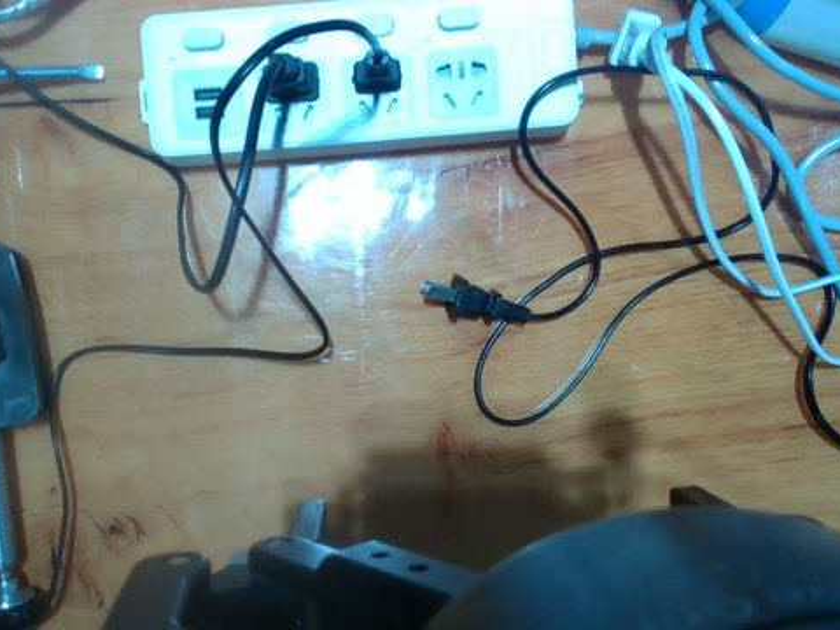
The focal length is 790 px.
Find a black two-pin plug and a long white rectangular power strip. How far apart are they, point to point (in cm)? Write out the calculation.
Black two-pin plug: at (471, 303), depth: about 40.6 cm
Long white rectangular power strip: at (478, 49), depth: about 39.1 cm
Gap across the image: about 12.5 cm
Depth gap = 40.6 - 39.1 = 1.5 cm
Total distance = sqrt(gap across the image^2 + depth gap^2) = sqrt(12.5^2 + 1.5^2) = 12.6 cm
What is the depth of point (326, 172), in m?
0.423
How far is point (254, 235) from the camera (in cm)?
42.3
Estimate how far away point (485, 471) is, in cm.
42.6
